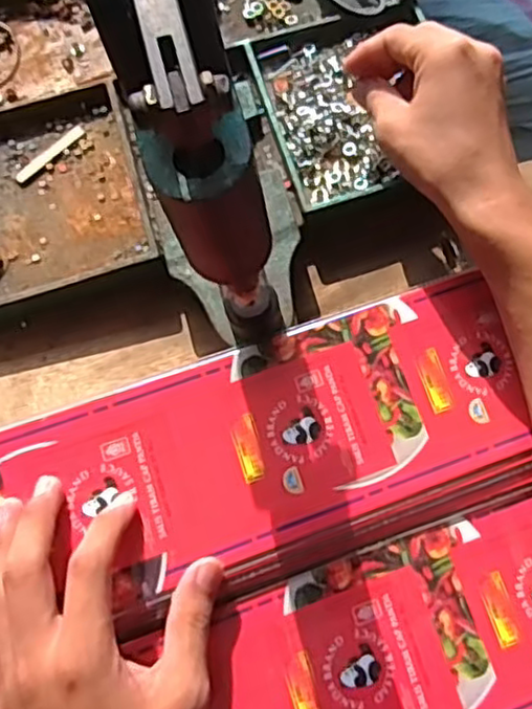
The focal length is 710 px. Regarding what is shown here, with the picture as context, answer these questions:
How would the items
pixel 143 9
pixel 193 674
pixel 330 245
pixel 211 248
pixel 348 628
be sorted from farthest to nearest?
pixel 330 245 > pixel 348 628 > pixel 193 674 > pixel 211 248 > pixel 143 9

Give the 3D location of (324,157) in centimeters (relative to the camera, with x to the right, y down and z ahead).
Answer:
(4.0, -13.4, 46.7)

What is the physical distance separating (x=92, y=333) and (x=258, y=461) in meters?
0.144

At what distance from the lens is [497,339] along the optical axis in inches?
15.89

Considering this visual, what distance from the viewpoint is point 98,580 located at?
1.166 feet

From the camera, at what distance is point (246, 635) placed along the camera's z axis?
1.288 feet

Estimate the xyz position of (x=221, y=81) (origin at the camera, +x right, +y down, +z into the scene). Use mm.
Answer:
(-14, -87, 221)

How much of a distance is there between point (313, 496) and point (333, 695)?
99 millimetres

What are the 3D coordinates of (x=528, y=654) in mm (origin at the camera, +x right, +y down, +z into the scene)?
(141, 158, 382)

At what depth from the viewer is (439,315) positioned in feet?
1.346

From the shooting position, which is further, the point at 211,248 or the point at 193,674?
the point at 193,674

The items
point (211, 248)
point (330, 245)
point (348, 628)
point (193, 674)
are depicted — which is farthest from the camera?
point (330, 245)

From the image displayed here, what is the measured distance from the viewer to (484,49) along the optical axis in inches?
14.30

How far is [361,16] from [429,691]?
433mm

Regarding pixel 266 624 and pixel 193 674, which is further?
pixel 266 624

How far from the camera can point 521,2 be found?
1.024 meters

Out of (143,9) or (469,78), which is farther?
(469,78)

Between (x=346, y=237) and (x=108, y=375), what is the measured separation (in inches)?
6.86

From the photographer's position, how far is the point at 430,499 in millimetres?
394

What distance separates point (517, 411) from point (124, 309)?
0.818 ft

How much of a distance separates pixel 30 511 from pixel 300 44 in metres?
0.352

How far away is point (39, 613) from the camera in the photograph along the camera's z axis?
1.167ft

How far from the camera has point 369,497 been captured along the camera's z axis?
1.281 ft
